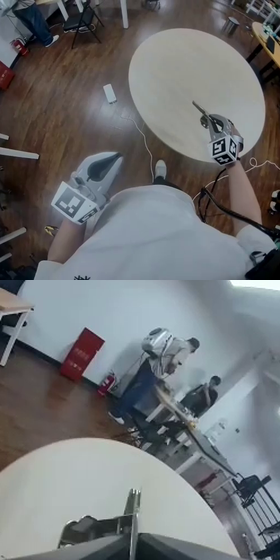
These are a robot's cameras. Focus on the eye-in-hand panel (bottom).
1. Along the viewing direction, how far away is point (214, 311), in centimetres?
Looks like 205 centimetres.
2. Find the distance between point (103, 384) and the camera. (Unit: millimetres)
2236 millimetres, roughly.
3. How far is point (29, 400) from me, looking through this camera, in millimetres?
It's about 1249 millimetres away.
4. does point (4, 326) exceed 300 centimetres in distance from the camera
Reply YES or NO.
NO
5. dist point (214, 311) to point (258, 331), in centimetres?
About 79 centimetres apart.
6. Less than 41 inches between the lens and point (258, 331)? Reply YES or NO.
NO
